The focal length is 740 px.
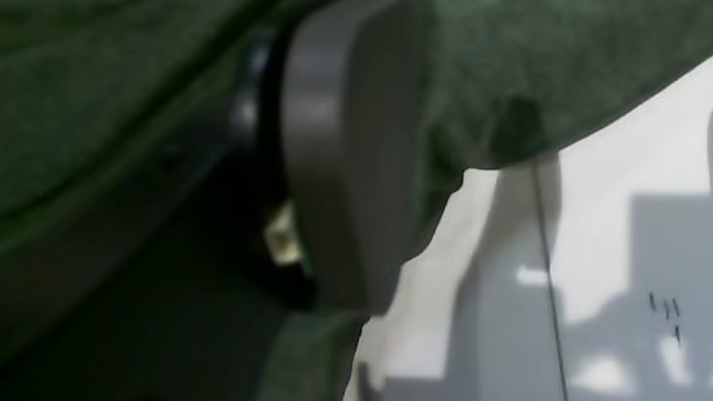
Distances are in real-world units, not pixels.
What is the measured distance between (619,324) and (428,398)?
65 mm

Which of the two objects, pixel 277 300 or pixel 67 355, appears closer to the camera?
pixel 67 355

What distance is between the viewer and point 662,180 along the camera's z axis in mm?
202

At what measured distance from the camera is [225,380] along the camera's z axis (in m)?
0.089

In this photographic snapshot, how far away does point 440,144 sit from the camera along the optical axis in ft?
0.697

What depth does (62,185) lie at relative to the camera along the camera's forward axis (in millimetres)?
265

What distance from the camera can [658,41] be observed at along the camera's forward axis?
0.625 ft

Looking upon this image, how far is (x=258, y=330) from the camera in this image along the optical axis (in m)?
0.095

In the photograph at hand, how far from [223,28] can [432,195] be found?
79 mm

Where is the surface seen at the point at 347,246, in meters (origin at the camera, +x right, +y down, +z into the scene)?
(0.000, 0.005, 0.094)

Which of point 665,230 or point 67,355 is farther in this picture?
point 665,230

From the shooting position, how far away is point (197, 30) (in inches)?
9.17

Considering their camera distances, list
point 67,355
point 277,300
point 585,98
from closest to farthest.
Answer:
point 67,355 → point 277,300 → point 585,98

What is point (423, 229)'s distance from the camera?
8.96 inches

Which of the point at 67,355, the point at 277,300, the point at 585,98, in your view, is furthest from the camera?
the point at 585,98

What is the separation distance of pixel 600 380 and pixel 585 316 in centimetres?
2.0

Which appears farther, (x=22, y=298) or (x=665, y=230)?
(x=665, y=230)

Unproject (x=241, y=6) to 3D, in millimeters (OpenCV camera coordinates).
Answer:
(-32, -57, 228)

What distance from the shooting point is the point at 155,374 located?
0.077m

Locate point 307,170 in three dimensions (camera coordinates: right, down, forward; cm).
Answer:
(-0.5, -0.4, 8.8)

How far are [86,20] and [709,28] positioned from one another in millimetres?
189

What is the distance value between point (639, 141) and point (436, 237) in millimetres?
69

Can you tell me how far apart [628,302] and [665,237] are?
2.3 cm
